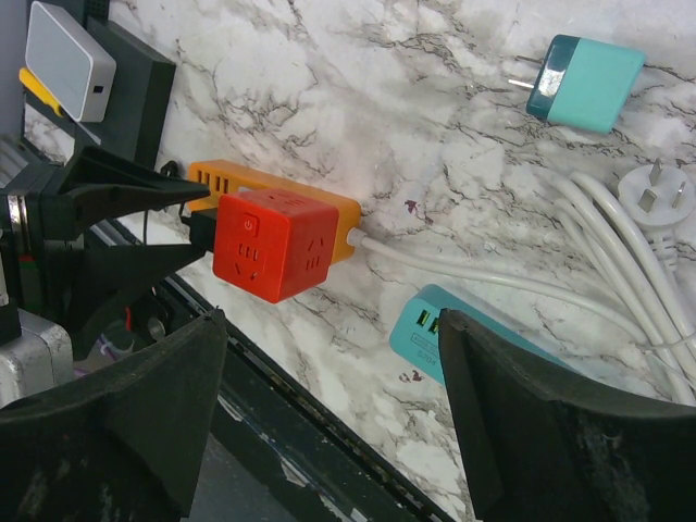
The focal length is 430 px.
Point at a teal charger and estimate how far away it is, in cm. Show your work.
Pixel: (587, 78)
Endpoints: (538, 72), (629, 95)
Size in pixels = sqrt((629 - 538)^2 + (95 - 72)^2) = 94 px
Physical size: about 4.5 cm
Distance = focal length * physical size / size in pixels = 430 * 4.5 / 94 = 20.6 cm
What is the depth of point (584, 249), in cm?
25.4
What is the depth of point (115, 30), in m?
0.395
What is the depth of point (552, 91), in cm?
22.3
